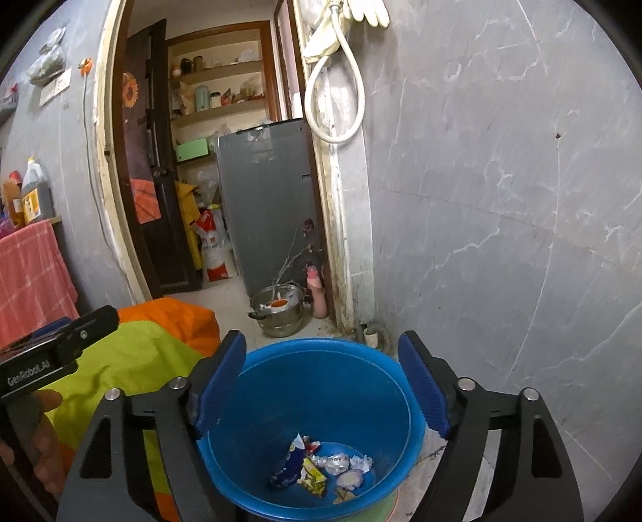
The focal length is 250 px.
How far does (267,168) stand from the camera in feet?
3.339

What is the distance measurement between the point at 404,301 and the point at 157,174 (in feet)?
4.882

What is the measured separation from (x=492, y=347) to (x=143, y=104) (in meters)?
1.971

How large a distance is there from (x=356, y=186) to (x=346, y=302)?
1.408 ft

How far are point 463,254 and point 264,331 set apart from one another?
2.708 feet

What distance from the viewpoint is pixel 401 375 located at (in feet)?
0.912

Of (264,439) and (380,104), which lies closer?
(264,439)

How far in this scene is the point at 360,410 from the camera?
354 millimetres

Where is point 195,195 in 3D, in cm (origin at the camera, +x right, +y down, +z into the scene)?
(-86.1, -50.5, 152.2)

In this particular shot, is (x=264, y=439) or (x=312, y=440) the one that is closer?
(x=264, y=439)

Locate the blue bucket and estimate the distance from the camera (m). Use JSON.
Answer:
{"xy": [257, 473], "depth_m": 0.284}

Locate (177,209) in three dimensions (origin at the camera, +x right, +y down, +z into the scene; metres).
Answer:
(-0.887, -0.364, 1.335)

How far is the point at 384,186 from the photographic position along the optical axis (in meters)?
0.677

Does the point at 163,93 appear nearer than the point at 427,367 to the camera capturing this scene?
No

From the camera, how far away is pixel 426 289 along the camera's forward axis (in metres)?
0.607

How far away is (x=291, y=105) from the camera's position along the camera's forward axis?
1.489 m

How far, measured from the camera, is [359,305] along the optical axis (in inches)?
37.19

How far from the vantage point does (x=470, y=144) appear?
1.130ft
